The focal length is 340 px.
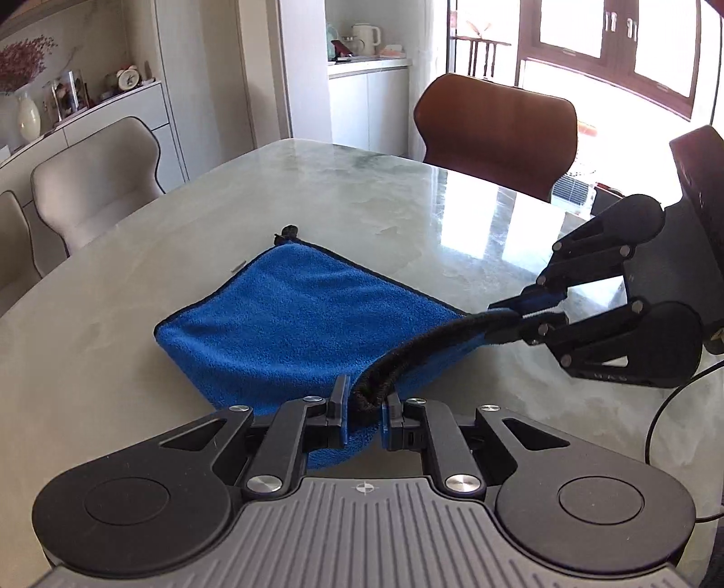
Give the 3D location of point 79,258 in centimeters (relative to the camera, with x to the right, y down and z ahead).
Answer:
(-47.0, -7.6, 41.0)

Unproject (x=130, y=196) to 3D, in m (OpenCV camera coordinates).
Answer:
(-0.798, -0.368, 0.915)

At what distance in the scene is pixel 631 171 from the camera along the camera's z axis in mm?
1698

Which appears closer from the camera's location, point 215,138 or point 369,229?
point 369,229

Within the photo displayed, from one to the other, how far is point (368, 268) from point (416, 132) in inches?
92.00

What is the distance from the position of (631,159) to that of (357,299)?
2.49 metres

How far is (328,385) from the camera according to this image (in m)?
0.23

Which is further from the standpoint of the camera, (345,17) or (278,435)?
(345,17)

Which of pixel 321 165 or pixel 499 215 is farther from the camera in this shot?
pixel 321 165

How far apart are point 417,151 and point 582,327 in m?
2.51

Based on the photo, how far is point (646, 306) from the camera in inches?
5.36

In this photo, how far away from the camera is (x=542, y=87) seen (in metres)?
1.73

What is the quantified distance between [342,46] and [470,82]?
1.32 meters

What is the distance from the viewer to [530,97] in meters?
0.74

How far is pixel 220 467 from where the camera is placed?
6.5 centimetres

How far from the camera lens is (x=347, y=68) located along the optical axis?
1574 mm

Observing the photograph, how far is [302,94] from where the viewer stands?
4.123 ft
